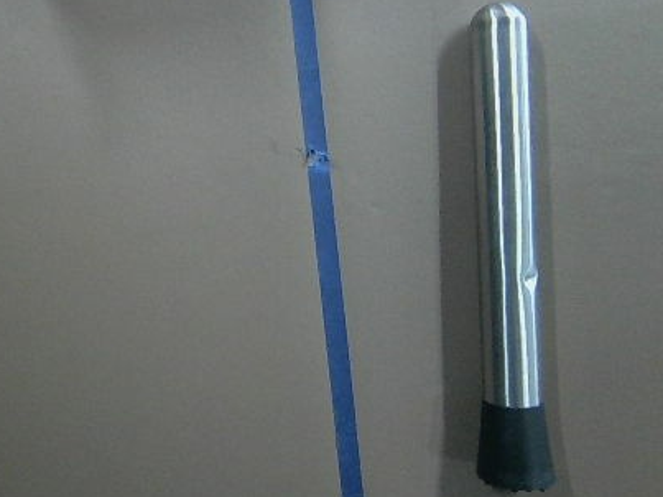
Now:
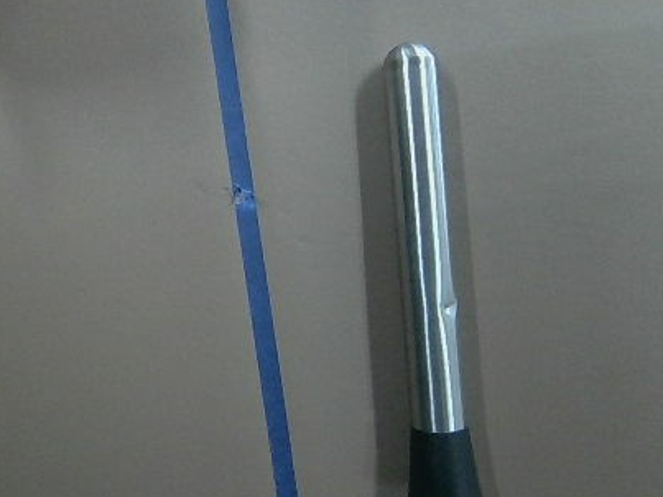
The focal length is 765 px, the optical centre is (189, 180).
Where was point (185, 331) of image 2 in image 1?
[251, 294]
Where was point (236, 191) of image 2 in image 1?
[309, 153]
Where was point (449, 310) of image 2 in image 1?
[529, 282]
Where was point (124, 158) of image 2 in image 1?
[195, 115]
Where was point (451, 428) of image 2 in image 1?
[526, 404]
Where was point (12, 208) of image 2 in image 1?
[80, 162]
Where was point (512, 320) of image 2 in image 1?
[593, 296]
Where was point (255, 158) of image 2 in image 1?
[331, 119]
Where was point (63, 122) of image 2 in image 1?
[134, 76]
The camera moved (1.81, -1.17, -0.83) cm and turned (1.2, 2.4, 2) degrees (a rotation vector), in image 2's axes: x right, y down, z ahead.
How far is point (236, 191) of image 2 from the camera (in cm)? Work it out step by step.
In image 1: (309, 153)
Lens distortion: small
Corrected for the turn = (309, 153) rotated by (-1.2, -2.4, -2) degrees = (276, 166)
Parallax in x = 276 - 236 = 40 px
Pixels from centre = 276 - 189 = 87 px
Depth = (focal length * move right - pixels from centre * move ahead) / parallax = (765 * 1.81 - 87 * (-0.83)) / 40 = (1384.65 - (-72.21)) / 40 = 1456.86 / 40 = 36.4 cm
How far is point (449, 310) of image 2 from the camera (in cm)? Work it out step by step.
In image 1: (529, 282)
Lens distortion: small
Corrected for the turn = (529, 282) rotated by (-1.2, -2.4, -2) degrees = (496, 285)
Parallax in x = 496 - 449 = 47 px
Pixels from centre = 496 - 189 = 307 px
Depth = (focal length * move right - pixels from centre * move ahead) / parallax = (765 * 1.81 - 307 * (-0.83)) / 47 = (1384.65 - (-254.81)) / 47 = 1639.46 / 47 = 34.9 cm
